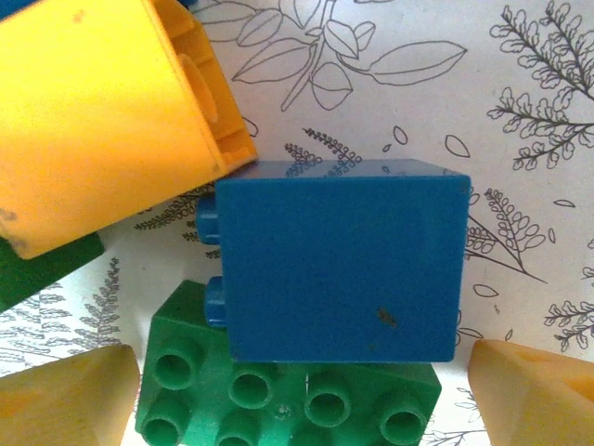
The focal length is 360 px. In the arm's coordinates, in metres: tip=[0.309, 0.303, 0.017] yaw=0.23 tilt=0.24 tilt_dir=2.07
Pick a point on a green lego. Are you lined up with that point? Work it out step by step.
Green lego: pixel (205, 399)
Where the gripper would land: (304, 360)
Error right in the image ≈ -0.021 m
Error up in the image ≈ 0.001 m
Image right, in the arm's axes = (cos(yaw), sin(yaw)) = (cos(0.23), sin(0.23)) = (0.974, 0.228)
Image up, in the arm's axes = (-sin(yaw), cos(yaw)) = (-0.228, 0.974)
Move = error right × image right + error up × image up = -0.021 × (0.974, 0.228) + 0.001 × (-0.228, 0.974) = (-0.021, -0.004) m
Target = tip + move = (0.309, 0.303) + (-0.021, -0.004) = (0.288, 0.299) m
Distance to move = √((-0.021)² + (-0.004)²) = 0.021 m
Lined up (within 0.02 m)? 0.021 ≥ 0.02, so no
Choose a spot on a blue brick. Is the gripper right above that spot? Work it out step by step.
Blue brick: pixel (343, 260)
Where the gripper would land: (304, 360)
Error right in the image ≈ 0.008 m
Error up in the image ≈ 0.037 m
Image right, in the arm's axes = (cos(yaw), sin(yaw)) = (cos(0.23), sin(0.23)) = (0.974, 0.228)
Image up, in the arm's axes = (-sin(yaw), cos(yaw)) = (-0.228, 0.974)
Move = error right × image right + error up × image up = 0.008 × (0.974, 0.228) + 0.037 × (-0.228, 0.974) = (-0.001, 0.038) m
Target = tip + move = (0.309, 0.303) + (-0.001, 0.038) = (0.308, 0.341) m
Distance to move = √((-0.001)² + 0.038²) = 0.038 m
Lined up (within 0.02 m)? 0.038 ≥ 0.02, so no
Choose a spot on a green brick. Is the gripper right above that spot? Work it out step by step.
Green brick: pixel (23, 278)
Where the gripper would land: (304, 360)
Error right in the image ≈ -0.051 m
Error up in the image ≈ 0.031 m
Image right, in the arm's axes = (cos(yaw), sin(yaw)) = (cos(0.23), sin(0.23)) = (0.974, 0.228)
Image up, in the arm's axes = (-sin(yaw), cos(yaw)) = (-0.228, 0.974)
Move = error right × image right + error up × image up = -0.051 × (0.974, 0.228) + 0.031 × (-0.228, 0.974) = (-0.057, 0.019) m
Target = tip + move = (0.309, 0.303) + (-0.057, 0.019) = (0.252, 0.322) m
Distance to move = √((-0.057)² + 0.019²) = 0.060 m
Lined up (within 0.02 m)? 0.060 ≥ 0.02, so no
